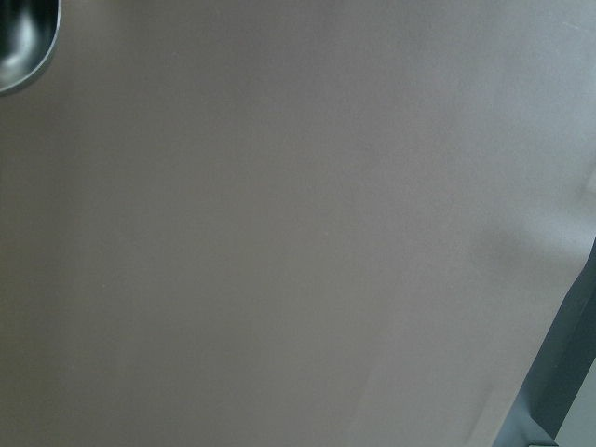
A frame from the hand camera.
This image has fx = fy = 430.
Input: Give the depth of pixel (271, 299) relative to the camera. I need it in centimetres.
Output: 36.8 centimetres or so.
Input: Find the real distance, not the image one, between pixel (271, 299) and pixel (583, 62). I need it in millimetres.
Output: 328 millimetres
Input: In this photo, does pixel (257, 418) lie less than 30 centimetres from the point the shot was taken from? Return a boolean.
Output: false
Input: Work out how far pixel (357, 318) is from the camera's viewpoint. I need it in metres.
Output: Somewhere near 0.391 metres.
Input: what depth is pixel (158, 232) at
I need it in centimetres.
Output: Somewhere near 33.0 centimetres.
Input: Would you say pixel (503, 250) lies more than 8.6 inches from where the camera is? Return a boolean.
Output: true
